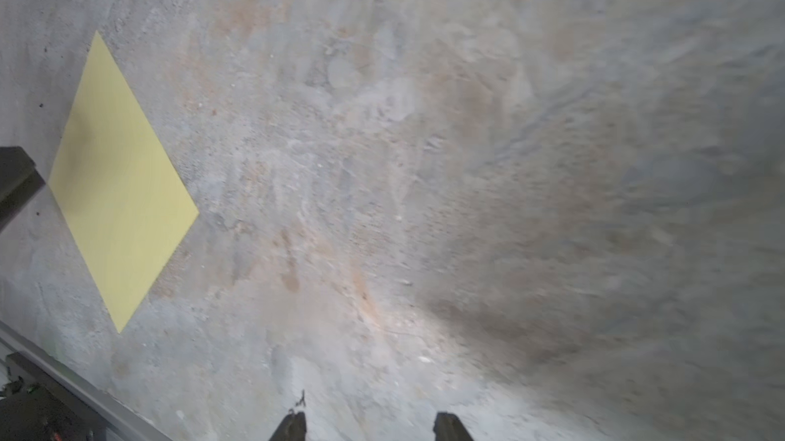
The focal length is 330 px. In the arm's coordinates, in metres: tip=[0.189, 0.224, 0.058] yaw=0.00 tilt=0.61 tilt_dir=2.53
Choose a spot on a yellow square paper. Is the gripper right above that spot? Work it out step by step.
Yellow square paper: pixel (123, 200)
Going straight down, the gripper lands at: (430, 355)
Gap right in the image ≈ -0.226 m
Gap up in the image ≈ 0.056 m
Image right, in the arm's axes = (cos(yaw), sin(yaw)) = (cos(0.00), sin(0.00)) = (1.000, 0.000)
Image up, in the arm's axes = (-sin(yaw), cos(yaw)) = (0.000, 1.000)
Move = gap right × image right + gap up × image up = -0.226 × (1.000, 0.000) + 0.056 × (0.000, 1.000) = (-0.226, 0.056) m
Target = tip + move = (0.189, 0.224) + (-0.226, 0.056) = (-0.037, 0.280) m
Length of the move = √((-0.226)² + 0.056²) = 0.233 m
Lined up (within 0.02 m)? 0.233 ≥ 0.02, so no
